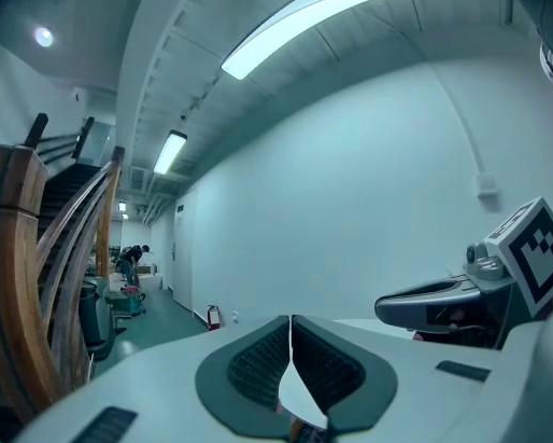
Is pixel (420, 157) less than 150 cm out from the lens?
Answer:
Yes
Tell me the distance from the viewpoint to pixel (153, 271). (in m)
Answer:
4.635 m
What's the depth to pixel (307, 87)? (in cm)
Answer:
126.4 cm
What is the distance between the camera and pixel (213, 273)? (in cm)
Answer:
190.4 cm
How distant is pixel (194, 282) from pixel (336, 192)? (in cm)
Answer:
246.8 cm
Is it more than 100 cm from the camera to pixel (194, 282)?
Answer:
Yes
